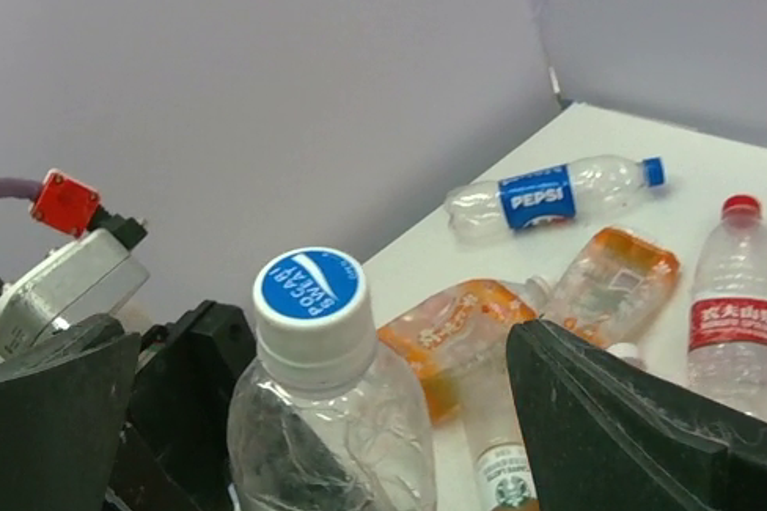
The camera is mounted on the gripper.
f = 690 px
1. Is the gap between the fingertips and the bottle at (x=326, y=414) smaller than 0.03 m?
no
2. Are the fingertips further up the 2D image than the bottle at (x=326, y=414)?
yes
